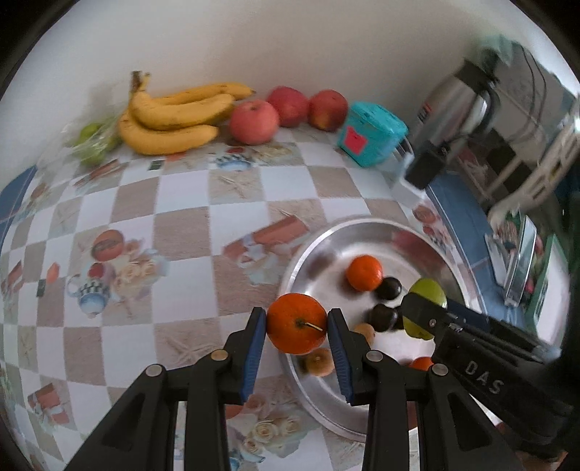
camera depth of the teal box @ (371, 132): 26.9 centimetres
closer to camera (pixel (400, 129) vs pixel (226, 247)): Pixel (226, 247)
the round metal tray @ (406, 246) distance from lens: 24.8 centimetres
distance camera to pixel (253, 410): 15.6 centimetres
